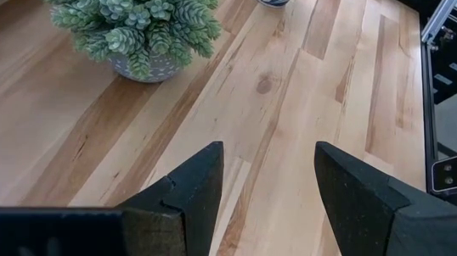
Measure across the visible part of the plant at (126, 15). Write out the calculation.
True size ≈ 12.5 cm
Endpoints: (51, 15), (211, 15)
Apparent size = 211 - 51 = 160 px
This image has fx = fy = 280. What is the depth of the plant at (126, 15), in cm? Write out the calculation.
Distance = focal length × true size / apparent size = 280 × 12.5 / 160 = 21.9 cm
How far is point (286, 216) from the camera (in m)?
0.28
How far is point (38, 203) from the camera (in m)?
0.22
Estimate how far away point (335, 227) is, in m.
0.09
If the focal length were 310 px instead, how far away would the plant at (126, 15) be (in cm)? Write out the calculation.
Distance = focal length × true size / apparent size = 310 × 12.5 / 160 = 24.2 cm
